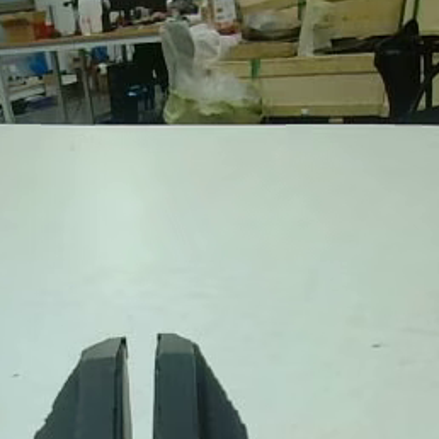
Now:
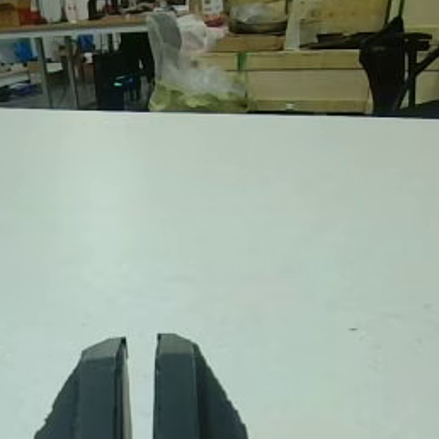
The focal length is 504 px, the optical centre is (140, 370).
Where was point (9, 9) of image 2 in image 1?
[24, 24]
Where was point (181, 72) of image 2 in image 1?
[194, 81]
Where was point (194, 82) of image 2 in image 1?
[208, 90]
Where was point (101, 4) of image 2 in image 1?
[114, 16]
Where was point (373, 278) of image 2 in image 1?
[393, 292]
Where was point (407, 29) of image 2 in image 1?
[422, 32]
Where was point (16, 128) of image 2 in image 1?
[34, 145]
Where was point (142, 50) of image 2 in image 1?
[155, 60]
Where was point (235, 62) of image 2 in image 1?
[249, 69]
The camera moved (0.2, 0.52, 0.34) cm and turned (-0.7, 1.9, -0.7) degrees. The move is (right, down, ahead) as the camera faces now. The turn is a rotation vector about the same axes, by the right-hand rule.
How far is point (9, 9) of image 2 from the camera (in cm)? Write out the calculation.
Match in image 1: (24, 24)
Lens distortion: small
Without the rotation = (24, 24) rotated by (0.7, -1.9, 0.7) degrees = (10, 10)
Shift in x = 10 - 9 = 1 px, too small to triangulate
Depth by eye: about 337.1 cm
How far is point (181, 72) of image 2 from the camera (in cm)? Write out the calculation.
Match in image 1: (194, 81)
Lens distortion: small
Without the rotation = (194, 81) rotated by (0.7, -1.9, 0.7) degrees = (181, 74)
Shift in y = 74 - 72 = 2 px, too small to triangulate
Depth by eye: about 233.0 cm
